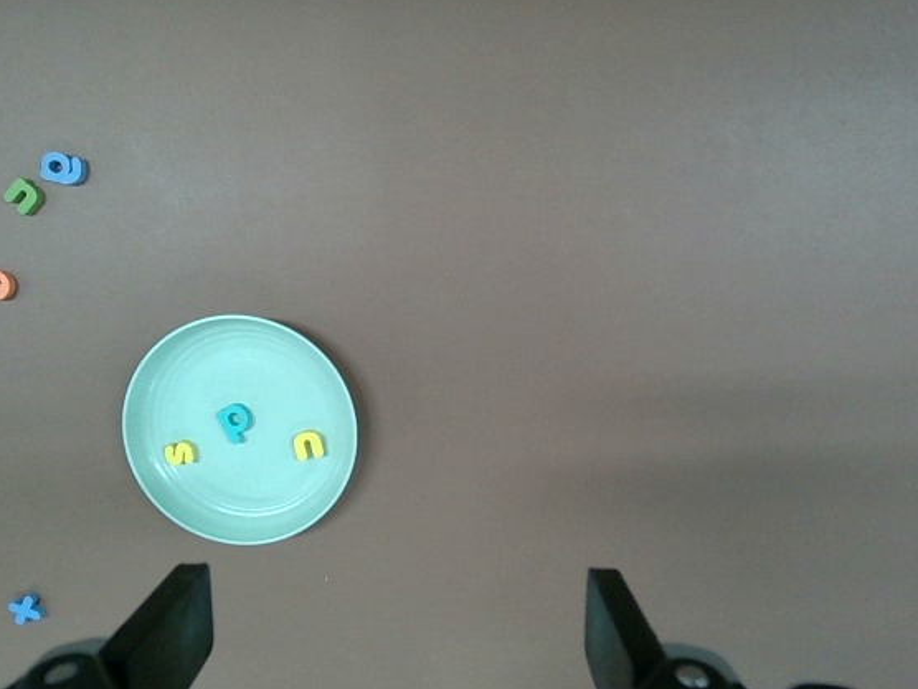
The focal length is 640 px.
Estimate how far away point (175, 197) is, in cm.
53.3
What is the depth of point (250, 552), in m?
0.58
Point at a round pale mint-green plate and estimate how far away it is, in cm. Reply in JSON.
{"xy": [250, 491], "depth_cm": 56.4}
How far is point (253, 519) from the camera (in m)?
0.56
